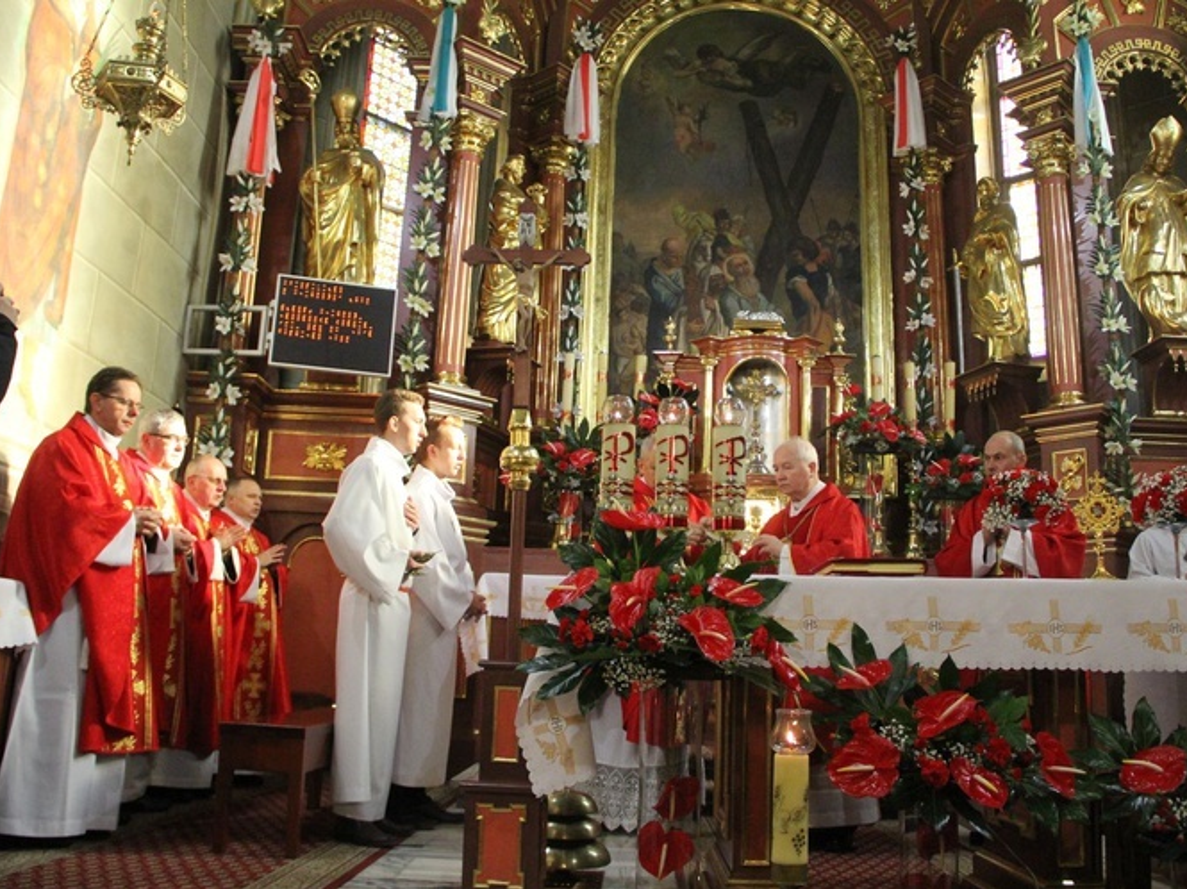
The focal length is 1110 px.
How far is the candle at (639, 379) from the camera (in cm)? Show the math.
Endpoints: (639, 353), (636, 398)
Real size ≈ 35.8 cm
Size in pixels = √((639 - 636)² + (398 - 353)²) = 45 px
Distance = focal length × real size / size in pixels = 1110 × 35.8 / 45 = 883.1 cm
